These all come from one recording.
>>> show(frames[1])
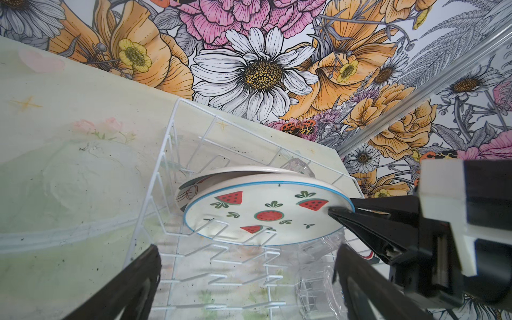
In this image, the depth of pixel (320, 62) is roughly 475 mm.
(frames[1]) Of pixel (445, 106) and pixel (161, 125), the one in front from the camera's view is pixel (161, 125).
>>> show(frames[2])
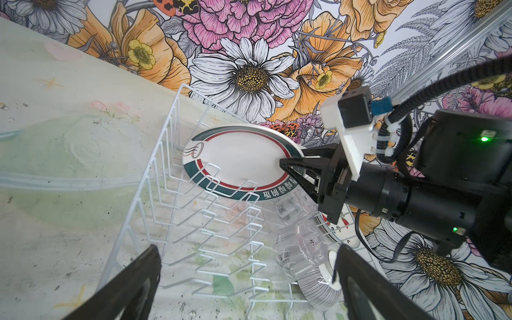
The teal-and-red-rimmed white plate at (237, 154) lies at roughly 281 mm from the camera.
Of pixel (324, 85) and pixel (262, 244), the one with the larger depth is pixel (324, 85).
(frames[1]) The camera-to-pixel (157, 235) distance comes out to 256 mm.
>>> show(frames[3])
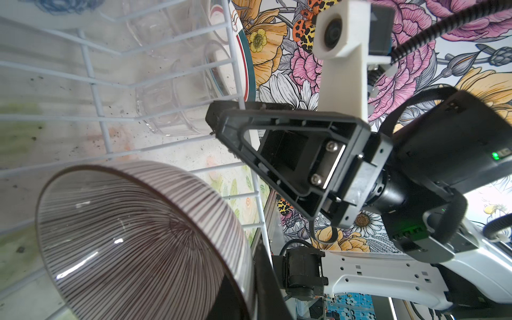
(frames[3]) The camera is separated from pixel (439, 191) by 149 mm.
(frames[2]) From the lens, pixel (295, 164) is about 262 mm away.
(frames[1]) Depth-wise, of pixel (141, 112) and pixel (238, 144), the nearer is pixel (141, 112).
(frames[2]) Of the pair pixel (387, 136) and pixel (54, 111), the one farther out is pixel (54, 111).
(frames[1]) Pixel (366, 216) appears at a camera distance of 187 mm.
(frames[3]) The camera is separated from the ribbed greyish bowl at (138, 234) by 111 mm.
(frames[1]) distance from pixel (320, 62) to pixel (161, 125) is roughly 420 mm
